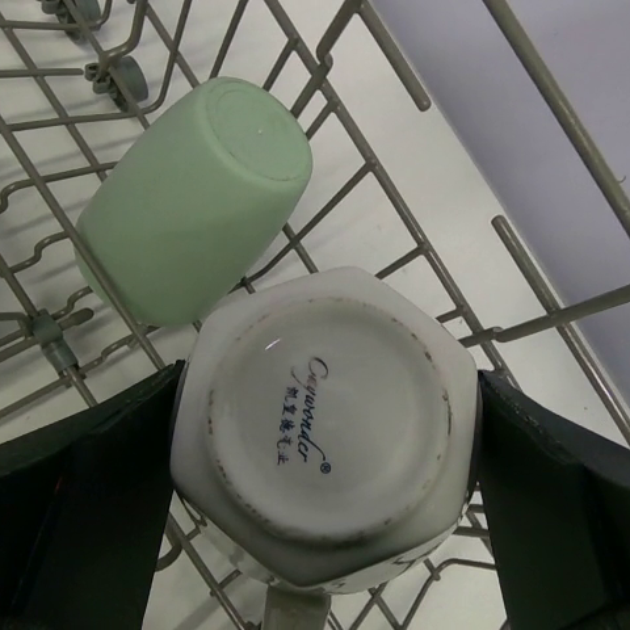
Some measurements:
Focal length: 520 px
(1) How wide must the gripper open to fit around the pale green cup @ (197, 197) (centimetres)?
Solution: 6.6 cm.
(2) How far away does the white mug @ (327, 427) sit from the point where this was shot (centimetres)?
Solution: 10.4 cm.
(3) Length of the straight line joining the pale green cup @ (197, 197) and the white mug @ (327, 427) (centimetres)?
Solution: 12.8 cm.
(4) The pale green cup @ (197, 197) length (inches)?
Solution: 4.5 in.
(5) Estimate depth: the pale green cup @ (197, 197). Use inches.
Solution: 7.8 in.
